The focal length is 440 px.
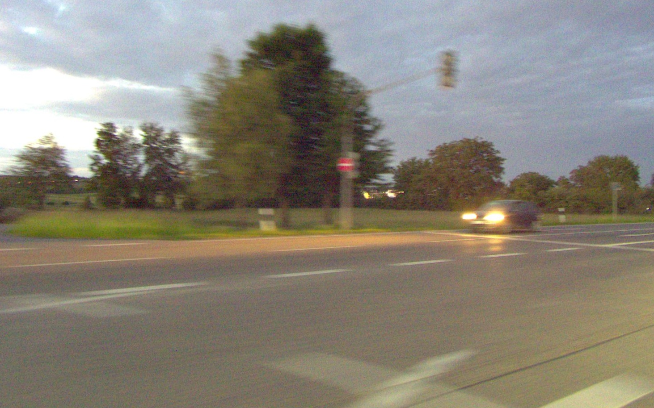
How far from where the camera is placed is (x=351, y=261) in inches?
382

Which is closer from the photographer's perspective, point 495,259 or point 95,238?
point 495,259

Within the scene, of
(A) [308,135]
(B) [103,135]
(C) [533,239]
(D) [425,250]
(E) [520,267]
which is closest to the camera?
(E) [520,267]

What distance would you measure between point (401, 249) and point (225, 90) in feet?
43.6

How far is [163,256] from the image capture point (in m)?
10.1

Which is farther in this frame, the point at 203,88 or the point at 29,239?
the point at 203,88

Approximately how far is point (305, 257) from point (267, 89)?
1297cm

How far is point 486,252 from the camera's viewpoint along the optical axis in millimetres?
11714

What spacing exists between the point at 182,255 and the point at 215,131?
1123cm

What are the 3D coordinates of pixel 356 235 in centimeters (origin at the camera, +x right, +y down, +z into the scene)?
(112, 115, 1707)

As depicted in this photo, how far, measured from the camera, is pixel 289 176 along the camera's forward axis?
3139 cm

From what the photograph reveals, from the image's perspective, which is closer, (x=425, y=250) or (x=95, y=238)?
(x=425, y=250)

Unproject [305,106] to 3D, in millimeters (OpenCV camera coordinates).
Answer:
(-1310, -5455, 25265)

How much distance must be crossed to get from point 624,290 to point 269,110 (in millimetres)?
16647

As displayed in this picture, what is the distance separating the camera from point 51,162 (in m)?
57.8

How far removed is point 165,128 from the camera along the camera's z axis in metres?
70.3

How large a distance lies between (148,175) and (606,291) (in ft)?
224

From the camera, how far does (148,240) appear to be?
13.8 m

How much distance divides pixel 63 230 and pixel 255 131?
9.97m

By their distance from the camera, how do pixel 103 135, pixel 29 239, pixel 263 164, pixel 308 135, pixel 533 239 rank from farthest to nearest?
pixel 103 135
pixel 308 135
pixel 263 164
pixel 533 239
pixel 29 239

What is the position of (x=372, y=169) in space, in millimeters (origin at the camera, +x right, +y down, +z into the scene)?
(2509, -1891, 24864)

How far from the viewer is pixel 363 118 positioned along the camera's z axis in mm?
26386

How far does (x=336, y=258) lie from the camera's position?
10175mm
